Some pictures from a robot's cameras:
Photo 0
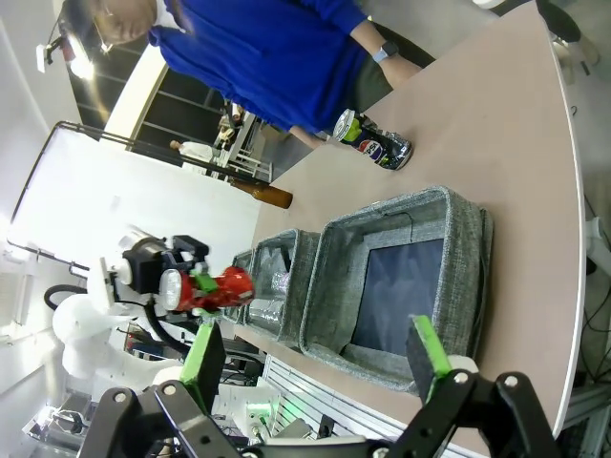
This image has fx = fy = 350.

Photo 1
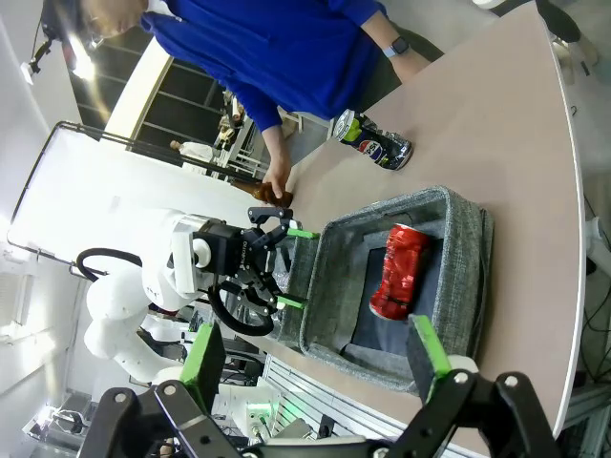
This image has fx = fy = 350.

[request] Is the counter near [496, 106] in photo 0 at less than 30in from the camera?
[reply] Yes.
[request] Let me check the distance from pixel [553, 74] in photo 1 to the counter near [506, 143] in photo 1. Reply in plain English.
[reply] I get 4.4in.
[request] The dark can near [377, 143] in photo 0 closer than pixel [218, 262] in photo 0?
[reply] Yes.
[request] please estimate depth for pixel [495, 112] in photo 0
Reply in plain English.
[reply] I'd estimate 15.6in.
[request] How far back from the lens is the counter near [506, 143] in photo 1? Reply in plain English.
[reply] Approximately 14.6in.
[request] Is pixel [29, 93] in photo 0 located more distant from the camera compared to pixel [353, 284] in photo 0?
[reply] Yes.
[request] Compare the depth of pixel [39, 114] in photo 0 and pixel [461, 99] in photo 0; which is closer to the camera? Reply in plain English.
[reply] Pixel [461, 99] in photo 0, it seems.
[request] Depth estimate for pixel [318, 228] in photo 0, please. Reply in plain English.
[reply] That's 32.2in.
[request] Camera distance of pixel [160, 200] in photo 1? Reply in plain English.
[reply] Its depth is about 85.2in.
